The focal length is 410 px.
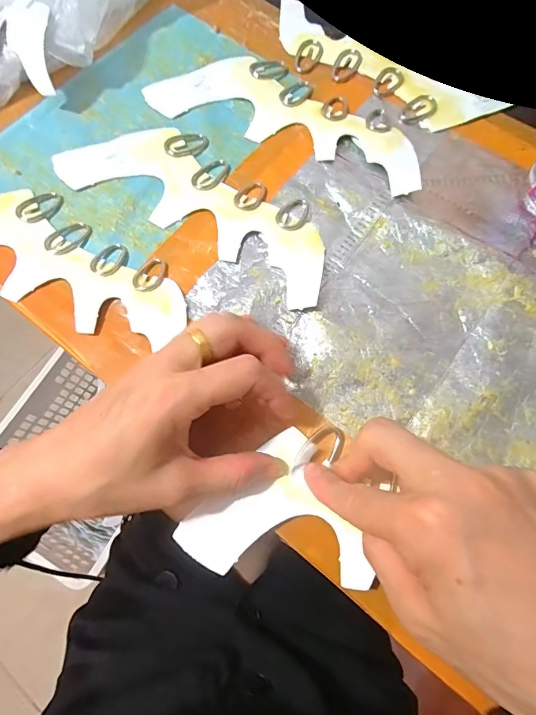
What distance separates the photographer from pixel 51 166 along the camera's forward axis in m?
0.323

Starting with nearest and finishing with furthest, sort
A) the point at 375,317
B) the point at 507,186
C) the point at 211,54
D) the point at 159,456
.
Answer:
the point at 159,456 → the point at 375,317 → the point at 507,186 → the point at 211,54

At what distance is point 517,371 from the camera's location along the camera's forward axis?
0.258m

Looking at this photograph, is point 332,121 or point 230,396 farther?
point 332,121

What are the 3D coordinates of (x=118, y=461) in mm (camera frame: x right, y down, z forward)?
(-70, 48, 192)

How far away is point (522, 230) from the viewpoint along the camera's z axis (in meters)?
0.291

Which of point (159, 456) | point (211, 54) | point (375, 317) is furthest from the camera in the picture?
point (211, 54)

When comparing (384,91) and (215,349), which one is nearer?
(215,349)

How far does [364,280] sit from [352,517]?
160 mm

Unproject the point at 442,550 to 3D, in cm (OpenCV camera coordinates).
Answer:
(6.5, 7.1, 15.2)

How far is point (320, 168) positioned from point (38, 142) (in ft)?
0.744

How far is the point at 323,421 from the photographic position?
252mm

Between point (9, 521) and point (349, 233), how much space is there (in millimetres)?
264

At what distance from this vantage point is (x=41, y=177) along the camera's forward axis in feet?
1.044

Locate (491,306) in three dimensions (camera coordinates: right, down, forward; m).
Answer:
(0.147, -0.033, 0.270)

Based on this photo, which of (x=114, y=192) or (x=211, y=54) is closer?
(x=114, y=192)

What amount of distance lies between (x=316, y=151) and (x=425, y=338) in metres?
0.165

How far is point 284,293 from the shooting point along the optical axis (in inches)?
10.86

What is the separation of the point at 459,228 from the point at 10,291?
31.7 centimetres

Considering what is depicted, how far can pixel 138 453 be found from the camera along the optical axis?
192 millimetres

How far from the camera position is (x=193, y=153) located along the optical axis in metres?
0.320

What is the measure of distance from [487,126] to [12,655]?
1143 mm

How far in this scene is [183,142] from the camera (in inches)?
12.70
